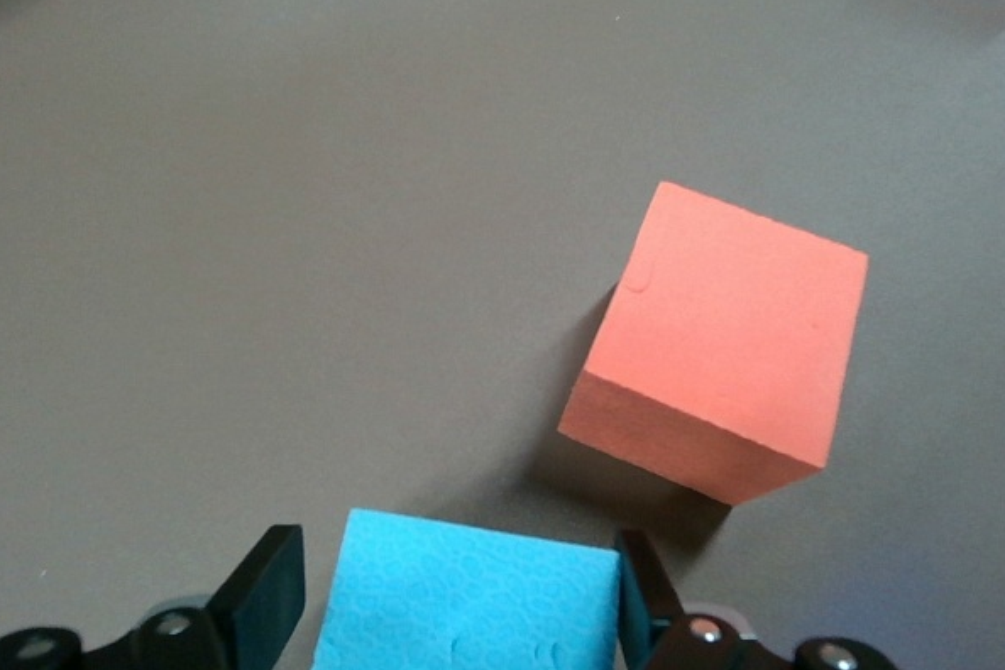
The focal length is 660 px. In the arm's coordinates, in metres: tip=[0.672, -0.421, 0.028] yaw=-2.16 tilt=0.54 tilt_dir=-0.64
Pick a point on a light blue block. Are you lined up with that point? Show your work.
Light blue block: at (457, 623)
Where the gripper would land: (457, 573)
Gap right in the picture ~ 0.001 m
Gap up in the picture ~ -0.012 m
Picture right, in the arm's axes = (cos(yaw), sin(yaw)) = (cos(-2.16), sin(-2.16)) = (-0.556, -0.831)
Picture up, in the arm's axes = (-sin(yaw), cos(yaw)) = (0.831, -0.556)
Move = gap right * picture right + gap up * picture up = 0.001 * (-0.556, -0.831) + (-0.012) * (0.831, -0.556) = (-0.011, 0.006) m
New position = tip + move = (0.672, -0.421) + (-0.011, 0.006) = (0.661, -0.415) m
Distance to move = sqrt((-0.011)**2 + 0.006**2) = 0.013 m
Lined up (within 0.02 m)? 0.013 < 0.02, so yes
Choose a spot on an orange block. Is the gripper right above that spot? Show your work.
Orange block: at (709, 384)
Where the gripper would land: (457, 573)
Gap right in the picture ~ 0.060 m
Gap up in the picture ~ 0.039 m
Picture right, in the arm's axes = (cos(yaw), sin(yaw)) = (cos(-2.16), sin(-2.16)) = (-0.556, -0.831)
Picture up, in the arm's axes = (-sin(yaw), cos(yaw)) = (0.831, -0.556)
Move = gap right * picture right + gap up * picture up = 0.060 * (-0.556, -0.831) + 0.039 * (0.831, -0.556) = (-0.001, -0.072) m
New position = tip + move = (0.672, -0.421) + (-0.001, -0.072) = (0.671, -0.493) m
Distance to move = sqrt((-0.001)**2 + (-0.072)**2) = 0.072 m
Lined up (within 0.02 m)? 0.072 >= 0.02, so no
